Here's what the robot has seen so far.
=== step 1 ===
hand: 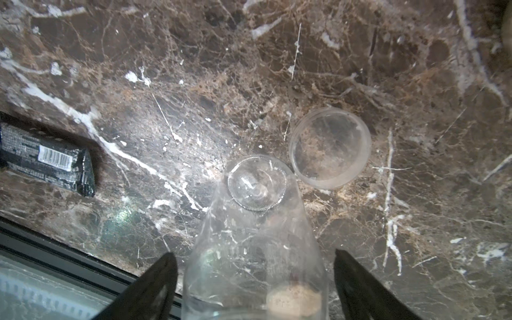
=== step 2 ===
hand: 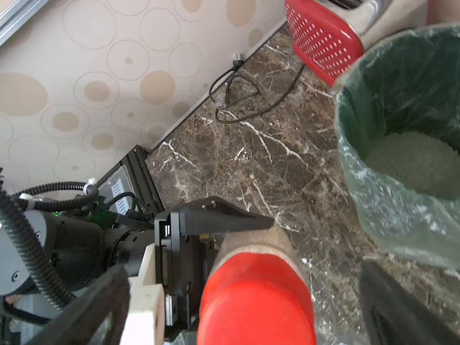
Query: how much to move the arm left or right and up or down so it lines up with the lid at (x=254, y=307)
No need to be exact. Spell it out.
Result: right by five millimetres; down by forty-three millimetres
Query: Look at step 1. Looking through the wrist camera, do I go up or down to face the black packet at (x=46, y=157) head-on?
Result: up
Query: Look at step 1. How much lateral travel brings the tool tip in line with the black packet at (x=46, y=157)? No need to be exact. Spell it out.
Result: left by one hundred eighty-seven millimetres
